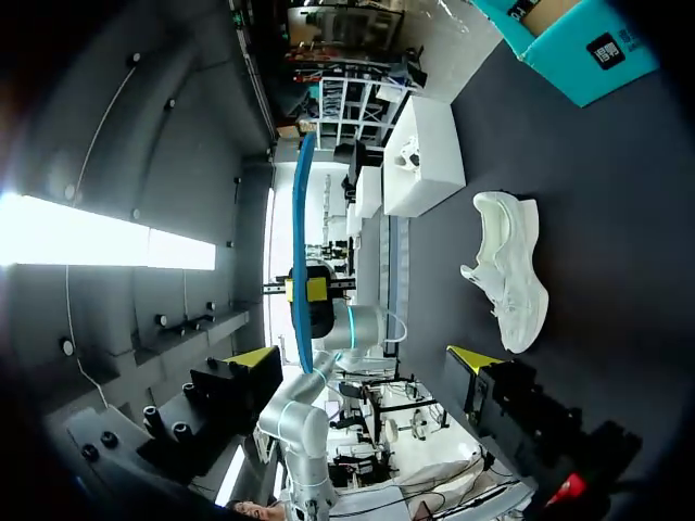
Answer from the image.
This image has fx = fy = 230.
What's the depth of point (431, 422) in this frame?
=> 82.9 in
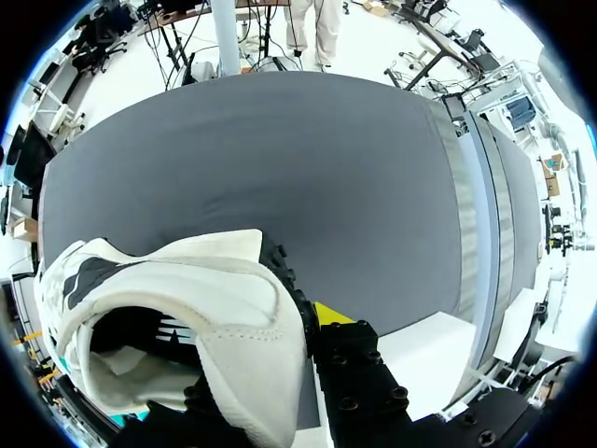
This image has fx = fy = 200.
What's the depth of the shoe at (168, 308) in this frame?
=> 2.5 in
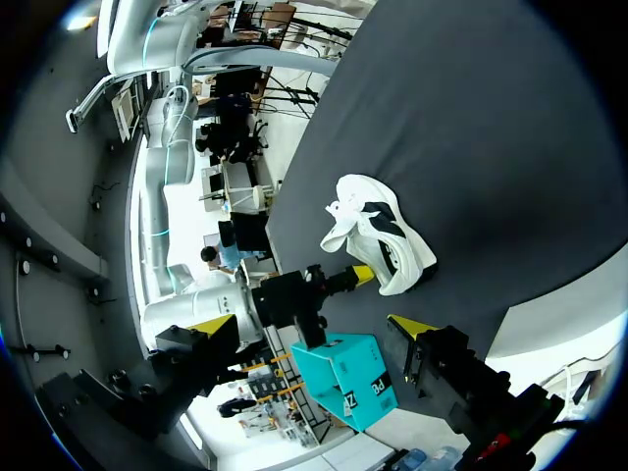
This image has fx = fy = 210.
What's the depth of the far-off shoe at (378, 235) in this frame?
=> 13.8 in
